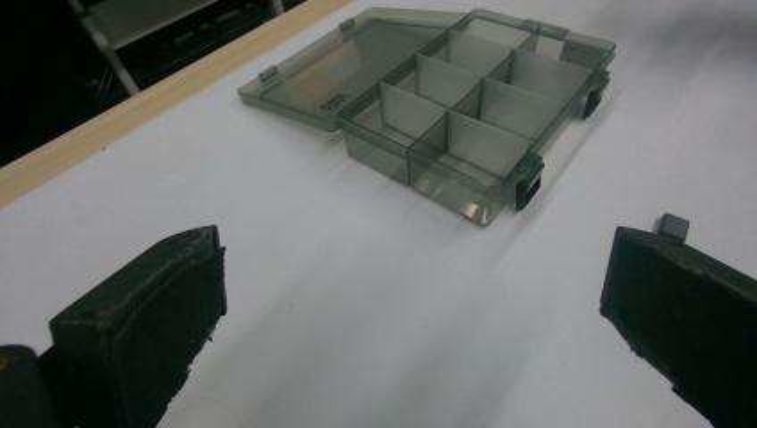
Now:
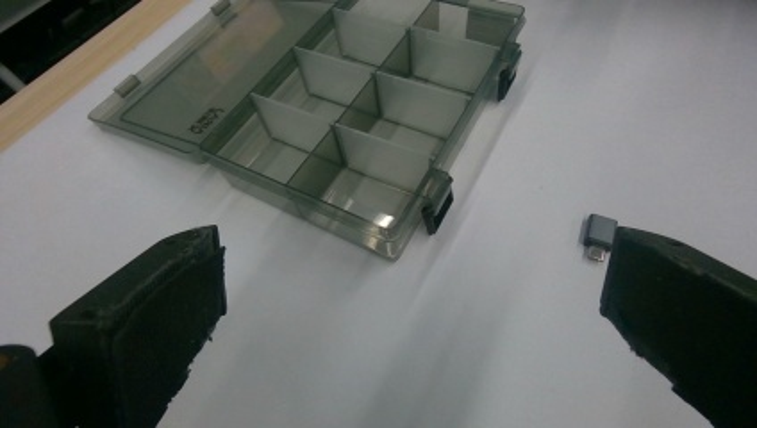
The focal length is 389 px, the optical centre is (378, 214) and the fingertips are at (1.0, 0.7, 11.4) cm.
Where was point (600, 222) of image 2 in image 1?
[673, 221]
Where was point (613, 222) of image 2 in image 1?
[685, 221]
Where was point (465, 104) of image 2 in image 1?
[559, 109]
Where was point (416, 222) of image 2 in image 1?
[510, 195]
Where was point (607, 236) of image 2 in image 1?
[680, 230]
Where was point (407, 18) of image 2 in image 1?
[511, 43]
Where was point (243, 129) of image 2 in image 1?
[367, 110]
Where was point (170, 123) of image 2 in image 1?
[302, 103]
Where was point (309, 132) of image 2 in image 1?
[421, 120]
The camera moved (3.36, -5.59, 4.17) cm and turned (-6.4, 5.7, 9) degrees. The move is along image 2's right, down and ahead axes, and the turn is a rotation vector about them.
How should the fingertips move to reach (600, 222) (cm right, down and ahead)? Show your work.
In image 1: (673, 221)
Lens distortion: small
Corrected for the turn = (673, 221) rotated by (6.4, -5.7, -9) degrees = (613, 138)
Disparity in y = 138 - 222 = -84 px
Pixels from centre = 138 - 214 = -76 px
Depth = (focal length * move down - pixels from centre * move ahead) / disparity = (389 * (-5.59) - (-76) * 4.17) / (-84) = (-2174.51 - (-316.92)) / (-84) = -1857.59 / (-84) = 22.1 cm
Right of the camera = (x - centre x) * depth / focal length = (600 - 378) * 22.1 / 389 = 12.6 cm
Down from the camera = (y - centre y) * depth / focal length = (222 - 214) * 22.1 / 389 = 0.5 cm
From the fingertips = (right, down, depth) - fingertips = (12.6, 0.5, 22.1) - (1.0, 0.7, 11.4) = (11.6, -0.2, 10.7) cm
Is that point where the fingertips would close? no
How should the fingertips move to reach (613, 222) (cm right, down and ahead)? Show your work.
In image 1: (685, 221)
Lens distortion: small
Corrected for the turn = (685, 221) rotated by (6.4, -5.7, -9) degrees = (624, 136)
Disparity in y = 136 - 222 = -86 px
Pixels from centre = 136 - 214 = -78 px
Depth = (focal length * move down - pixels from centre * move ahead) / disparity = (389 * (-5.59) - (-78) * 4.17) / (-86) = (-2174.51 - (-325.26)) / (-86) = -1849.25 / (-86) = 21.5 cm
Right of the camera = (x - centre x) * depth / focal length = (613 - 378) * 21.5 / 389 = 13.0 cm
Down from the camera = (y - centre y) * depth / focal length = (222 - 214) * 21.5 / 389 = 0.4 cm
From the fingertips = (right, down, depth) - fingertips = (13.0, 0.4, 21.5) - (1.0, 0.7, 11.4) = (12.0, -0.3, 10.1) cm
Is that point where the fingertips would close? no
